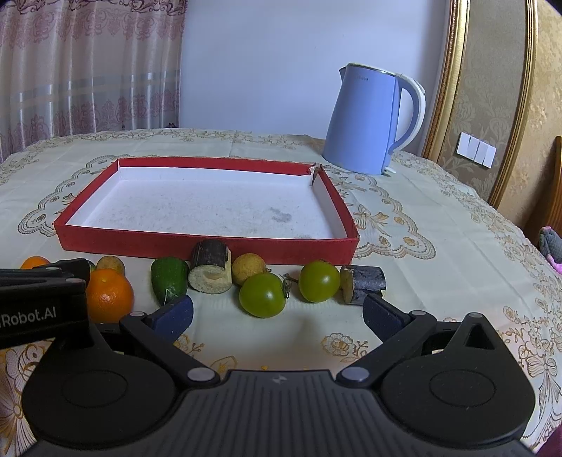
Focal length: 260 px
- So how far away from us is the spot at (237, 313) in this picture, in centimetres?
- That's 19.7 centimetres.
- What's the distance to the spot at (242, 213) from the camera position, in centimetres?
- About 31.8 centimetres.
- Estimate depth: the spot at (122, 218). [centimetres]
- 27.4 centimetres, roughly.
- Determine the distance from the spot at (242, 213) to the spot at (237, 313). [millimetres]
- Somewhere around 149 millimetres.
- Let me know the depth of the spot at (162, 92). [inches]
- Around 45.0 inches.
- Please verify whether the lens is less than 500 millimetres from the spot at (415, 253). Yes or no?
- yes
